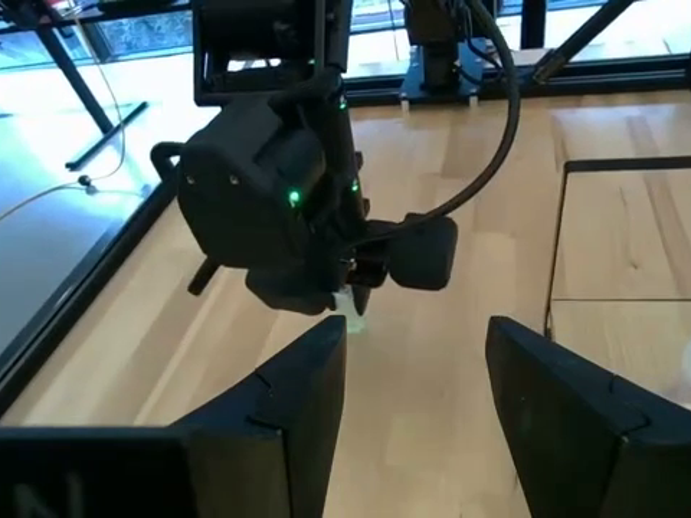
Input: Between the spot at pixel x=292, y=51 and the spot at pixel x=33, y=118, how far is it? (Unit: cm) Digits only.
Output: 415
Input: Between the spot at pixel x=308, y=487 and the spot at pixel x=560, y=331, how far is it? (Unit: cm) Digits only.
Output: 33
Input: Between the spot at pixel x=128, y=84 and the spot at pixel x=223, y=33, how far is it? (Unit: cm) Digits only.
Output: 402
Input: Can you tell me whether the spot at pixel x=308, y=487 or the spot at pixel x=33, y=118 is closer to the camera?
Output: spot at pixel x=308, y=487
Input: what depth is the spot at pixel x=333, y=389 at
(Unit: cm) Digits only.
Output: 9
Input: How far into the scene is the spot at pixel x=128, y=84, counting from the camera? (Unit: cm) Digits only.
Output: 372
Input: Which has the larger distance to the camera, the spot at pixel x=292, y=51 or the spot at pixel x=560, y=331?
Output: spot at pixel x=560, y=331
